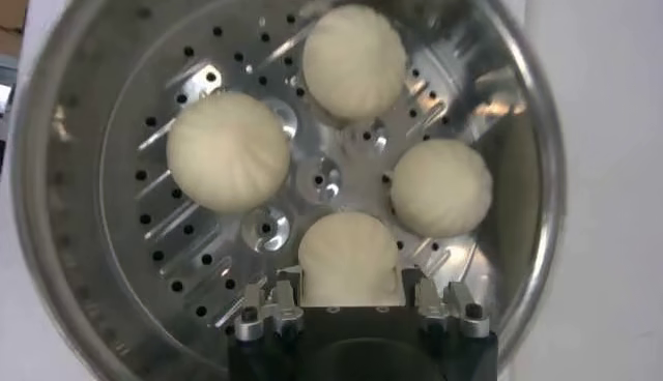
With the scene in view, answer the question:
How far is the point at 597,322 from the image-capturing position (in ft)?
1.228

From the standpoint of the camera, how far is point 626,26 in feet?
1.309

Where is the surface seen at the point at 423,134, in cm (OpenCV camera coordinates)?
(7.1, -5.0, 27.1)

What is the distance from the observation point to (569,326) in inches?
15.48

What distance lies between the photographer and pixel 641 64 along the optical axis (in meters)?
0.387

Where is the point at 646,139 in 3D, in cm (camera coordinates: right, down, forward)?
(34.6, -6.4, 37.4)

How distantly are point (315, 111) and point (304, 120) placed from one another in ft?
0.038

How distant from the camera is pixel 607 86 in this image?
0.406 meters

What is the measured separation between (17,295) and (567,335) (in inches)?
22.84

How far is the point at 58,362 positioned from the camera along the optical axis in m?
0.324

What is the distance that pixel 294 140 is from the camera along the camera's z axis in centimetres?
25.3

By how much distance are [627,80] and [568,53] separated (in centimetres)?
9.0

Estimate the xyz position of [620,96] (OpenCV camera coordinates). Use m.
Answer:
(0.334, -0.117, 0.394)

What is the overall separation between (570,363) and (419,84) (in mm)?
362

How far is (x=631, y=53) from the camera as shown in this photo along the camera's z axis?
1.292ft

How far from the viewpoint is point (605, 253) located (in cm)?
38.5
